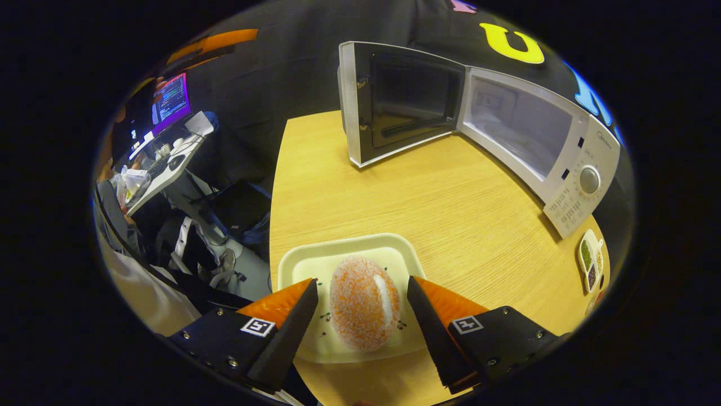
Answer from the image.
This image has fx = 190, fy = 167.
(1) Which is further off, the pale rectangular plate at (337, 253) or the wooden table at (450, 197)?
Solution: The wooden table
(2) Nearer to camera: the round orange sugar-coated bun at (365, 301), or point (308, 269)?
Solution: The round orange sugar-coated bun at (365, 301)
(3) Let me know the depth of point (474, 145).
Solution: 0.361m
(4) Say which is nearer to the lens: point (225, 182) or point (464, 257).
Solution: Point (464, 257)
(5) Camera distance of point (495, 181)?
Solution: 0.269m
